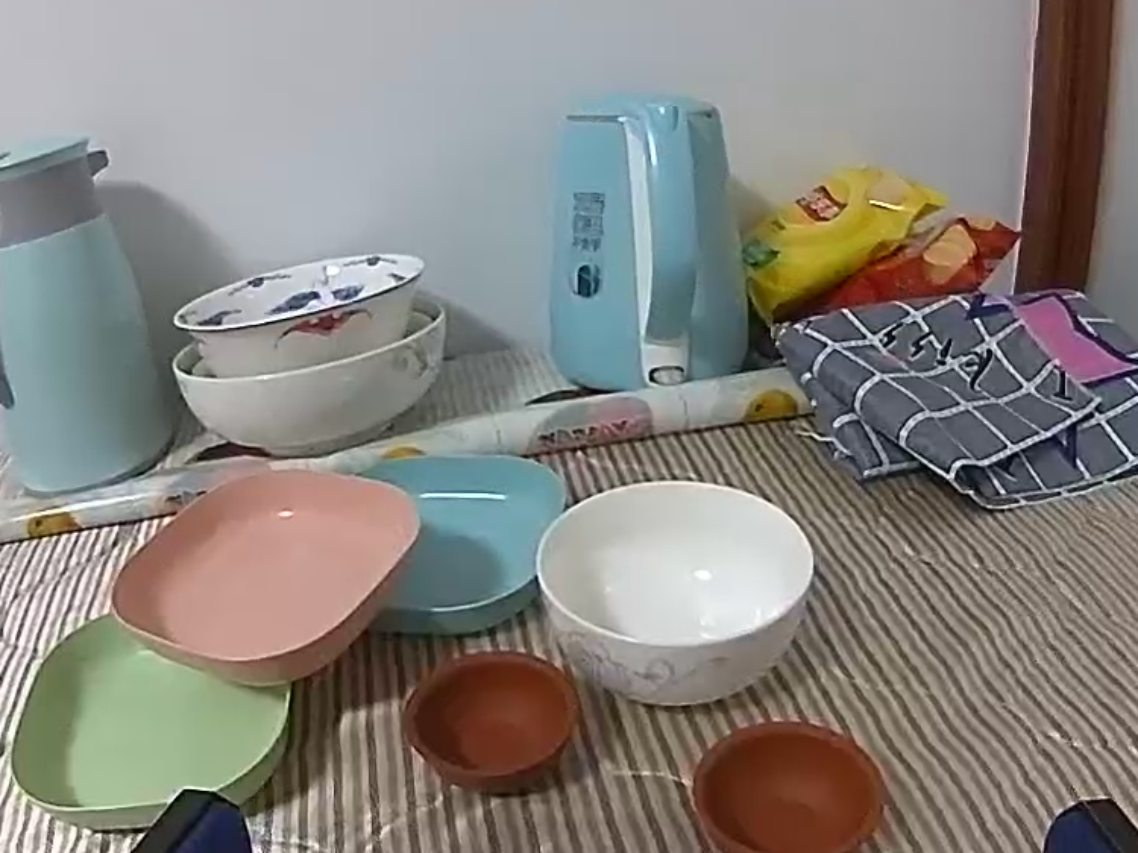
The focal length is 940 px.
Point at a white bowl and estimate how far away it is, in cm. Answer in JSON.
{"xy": [674, 585], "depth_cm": 45.6}
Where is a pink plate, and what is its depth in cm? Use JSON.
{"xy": [269, 571], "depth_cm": 44.8}
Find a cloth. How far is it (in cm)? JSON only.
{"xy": [1027, 399], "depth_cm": 59.3}
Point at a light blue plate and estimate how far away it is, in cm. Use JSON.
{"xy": [480, 509], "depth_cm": 53.6}
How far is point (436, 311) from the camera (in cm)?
64.0
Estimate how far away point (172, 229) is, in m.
0.629
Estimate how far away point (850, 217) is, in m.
0.690
